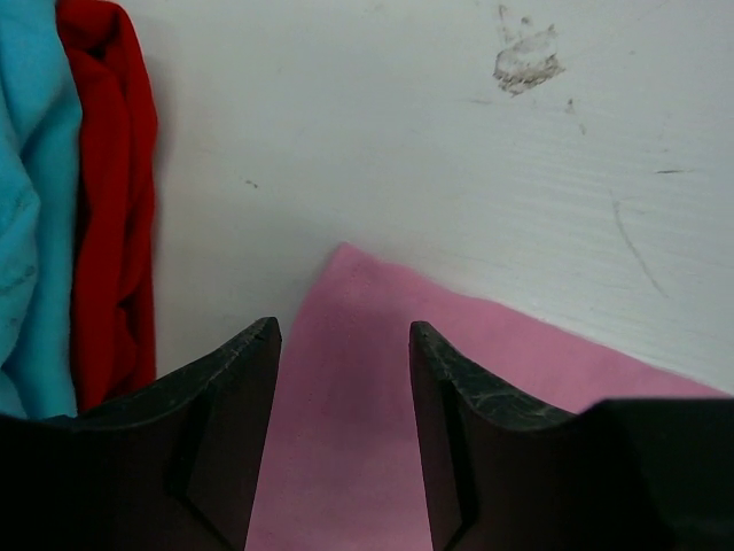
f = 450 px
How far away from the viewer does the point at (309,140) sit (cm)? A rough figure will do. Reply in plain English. The point at (309,140) has a depth from the camera of 19 centimeters.
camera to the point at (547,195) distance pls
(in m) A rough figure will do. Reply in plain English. Seen from the camera, the point at (547,195) lies at a depth of 0.17 meters.
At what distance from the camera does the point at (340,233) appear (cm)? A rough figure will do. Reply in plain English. In camera coordinates, the point at (340,233) has a depth of 18 centimeters.
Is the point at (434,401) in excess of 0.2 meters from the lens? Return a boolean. False
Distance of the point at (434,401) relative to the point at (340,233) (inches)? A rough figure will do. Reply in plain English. The point at (340,233) and the point at (434,401) are 4 inches apart.
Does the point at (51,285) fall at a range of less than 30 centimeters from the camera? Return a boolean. True
